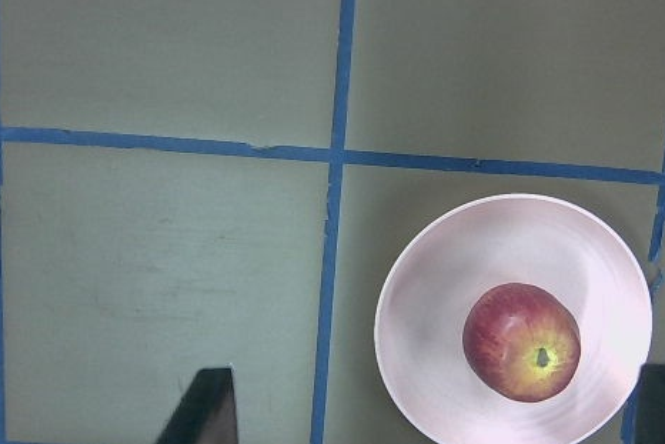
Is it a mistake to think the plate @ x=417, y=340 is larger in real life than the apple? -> No
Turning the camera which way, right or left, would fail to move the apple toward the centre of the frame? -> Left
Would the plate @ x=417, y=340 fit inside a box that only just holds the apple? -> No
